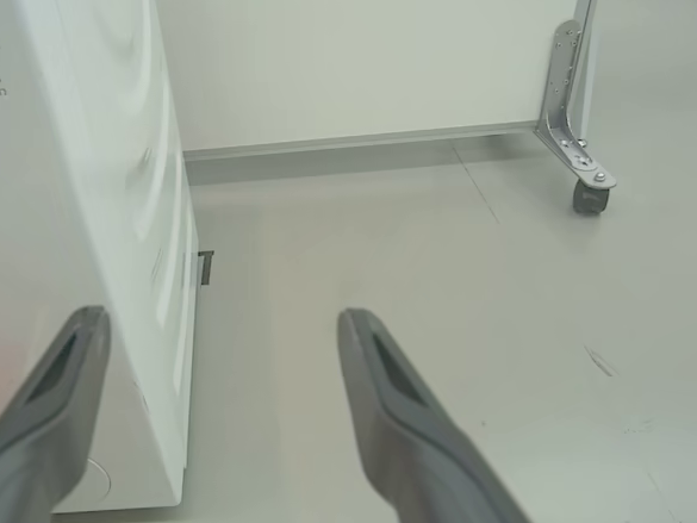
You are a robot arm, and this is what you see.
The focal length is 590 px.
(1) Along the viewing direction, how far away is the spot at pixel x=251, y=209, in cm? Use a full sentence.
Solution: The spot at pixel x=251, y=209 has a depth from the camera of 95.8cm.
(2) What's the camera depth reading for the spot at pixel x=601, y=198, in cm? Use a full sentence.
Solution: Seen from the camera, the spot at pixel x=601, y=198 lies at a depth of 90.3cm.
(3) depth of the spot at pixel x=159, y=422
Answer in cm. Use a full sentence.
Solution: The estimated depth of the spot at pixel x=159, y=422 from the camera is 42.3cm.
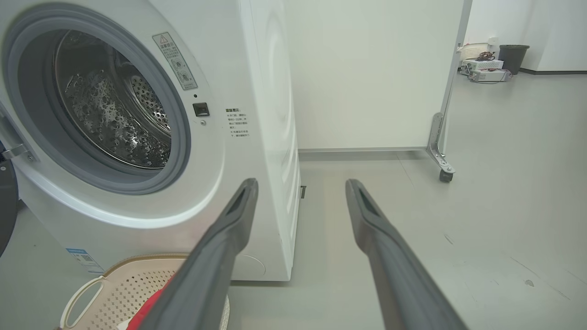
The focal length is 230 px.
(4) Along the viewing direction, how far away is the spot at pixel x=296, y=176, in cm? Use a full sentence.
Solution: The spot at pixel x=296, y=176 has a depth from the camera of 74.0cm.
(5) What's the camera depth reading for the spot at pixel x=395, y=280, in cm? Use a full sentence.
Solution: Seen from the camera, the spot at pixel x=395, y=280 lies at a depth of 6.3cm.
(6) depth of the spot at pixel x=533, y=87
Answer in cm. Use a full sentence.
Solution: The estimated depth of the spot at pixel x=533, y=87 from the camera is 186.5cm.
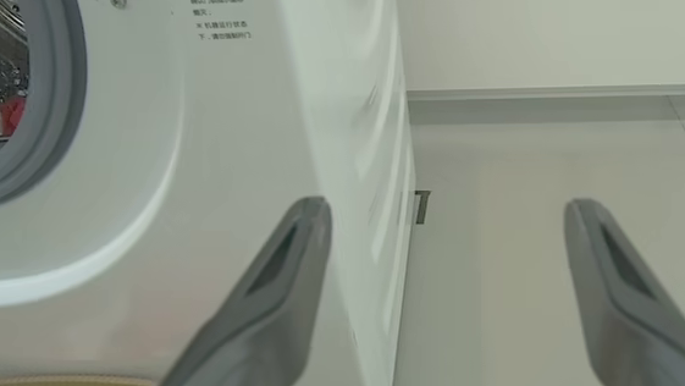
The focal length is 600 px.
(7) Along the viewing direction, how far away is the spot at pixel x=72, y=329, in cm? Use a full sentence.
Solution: The spot at pixel x=72, y=329 has a depth from the camera of 46.5cm.
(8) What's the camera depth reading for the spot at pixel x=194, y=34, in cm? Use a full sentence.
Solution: Seen from the camera, the spot at pixel x=194, y=34 lies at a depth of 31.8cm.
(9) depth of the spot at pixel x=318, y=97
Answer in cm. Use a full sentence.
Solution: The estimated depth of the spot at pixel x=318, y=97 from the camera is 36.0cm.
